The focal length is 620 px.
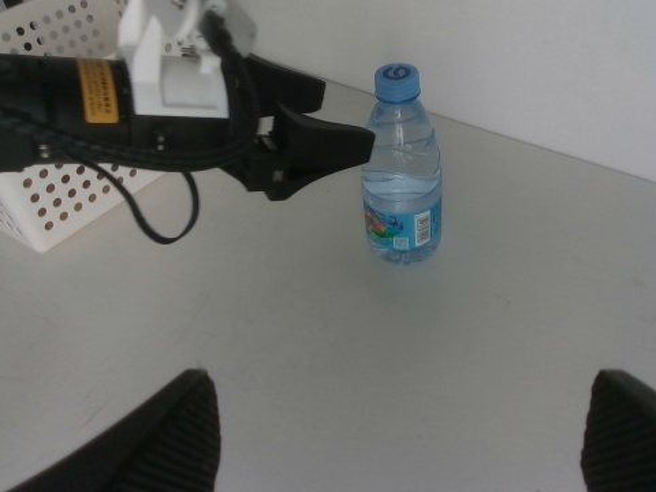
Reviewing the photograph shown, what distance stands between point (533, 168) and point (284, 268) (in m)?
0.27

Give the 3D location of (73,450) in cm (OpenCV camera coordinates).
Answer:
(-16.9, 13.6, 42.7)

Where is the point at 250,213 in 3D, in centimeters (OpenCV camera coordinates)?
(-7.4, -3.1, 60.2)

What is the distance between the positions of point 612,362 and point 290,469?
0.782 ft

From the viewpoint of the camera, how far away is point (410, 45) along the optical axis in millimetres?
656

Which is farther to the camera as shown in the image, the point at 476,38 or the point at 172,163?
the point at 476,38

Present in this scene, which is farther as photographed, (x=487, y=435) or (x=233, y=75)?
(x=487, y=435)

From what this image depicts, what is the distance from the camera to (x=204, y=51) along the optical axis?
0.32 m

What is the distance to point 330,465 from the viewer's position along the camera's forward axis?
40.0 cm

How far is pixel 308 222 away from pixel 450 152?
0.18 m

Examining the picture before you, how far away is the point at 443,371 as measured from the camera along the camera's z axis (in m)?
0.45

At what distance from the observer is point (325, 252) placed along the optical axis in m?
0.55

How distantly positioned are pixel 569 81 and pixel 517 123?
0.249ft

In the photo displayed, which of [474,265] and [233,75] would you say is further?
[474,265]

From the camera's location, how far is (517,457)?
1.277 ft

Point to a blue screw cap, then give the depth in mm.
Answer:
(398, 85), 422 mm

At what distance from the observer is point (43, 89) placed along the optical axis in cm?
30.4

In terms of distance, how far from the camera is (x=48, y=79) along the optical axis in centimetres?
30.7
